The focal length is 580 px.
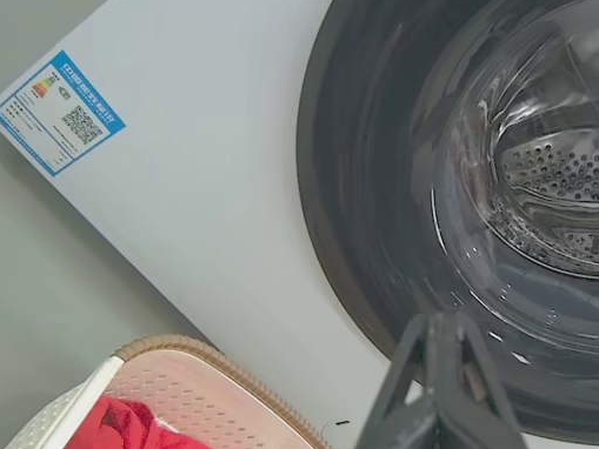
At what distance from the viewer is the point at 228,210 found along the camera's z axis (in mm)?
511

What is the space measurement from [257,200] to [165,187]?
8.0 centimetres

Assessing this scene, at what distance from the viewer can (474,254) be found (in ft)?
1.52

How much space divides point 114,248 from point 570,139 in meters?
0.44

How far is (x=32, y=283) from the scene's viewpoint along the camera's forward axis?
55.0 cm

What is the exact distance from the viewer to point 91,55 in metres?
0.49

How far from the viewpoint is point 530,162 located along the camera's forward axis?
0.44 metres

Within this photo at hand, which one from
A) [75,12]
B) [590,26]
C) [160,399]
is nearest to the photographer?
[590,26]

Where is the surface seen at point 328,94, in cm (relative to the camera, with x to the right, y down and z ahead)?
(2.1, -8.5, 40.0)

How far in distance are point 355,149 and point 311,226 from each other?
0.254 ft

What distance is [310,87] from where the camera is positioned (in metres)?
0.41

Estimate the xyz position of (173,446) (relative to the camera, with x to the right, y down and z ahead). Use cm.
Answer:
(-10.5, 18.6, 49.3)

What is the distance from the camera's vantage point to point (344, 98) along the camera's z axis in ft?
1.30

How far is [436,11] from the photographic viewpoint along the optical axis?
0.35 m

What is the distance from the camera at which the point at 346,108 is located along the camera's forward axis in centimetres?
39.8

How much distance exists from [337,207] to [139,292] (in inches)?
10.79

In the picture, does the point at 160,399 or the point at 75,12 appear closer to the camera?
the point at 160,399

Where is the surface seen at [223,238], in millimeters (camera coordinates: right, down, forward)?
(-63, 14, 529)

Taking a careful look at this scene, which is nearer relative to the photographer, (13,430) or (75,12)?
(13,430)

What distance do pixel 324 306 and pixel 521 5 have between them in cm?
29.7

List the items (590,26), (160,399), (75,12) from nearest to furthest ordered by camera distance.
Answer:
(590,26) < (160,399) < (75,12)

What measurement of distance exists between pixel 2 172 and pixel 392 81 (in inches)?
14.66

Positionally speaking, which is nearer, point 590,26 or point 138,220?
point 590,26
